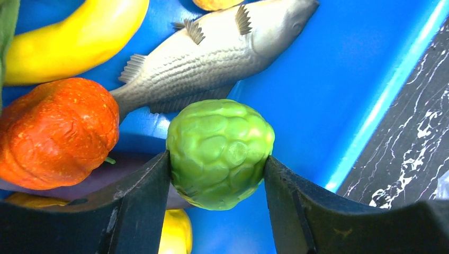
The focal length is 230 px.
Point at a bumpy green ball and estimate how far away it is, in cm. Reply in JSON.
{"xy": [220, 136], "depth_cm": 12.3}
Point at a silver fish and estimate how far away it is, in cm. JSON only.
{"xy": [223, 47], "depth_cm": 16.7}
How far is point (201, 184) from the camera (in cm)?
12.5
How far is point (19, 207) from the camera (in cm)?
3.3
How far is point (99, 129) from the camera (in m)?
0.142
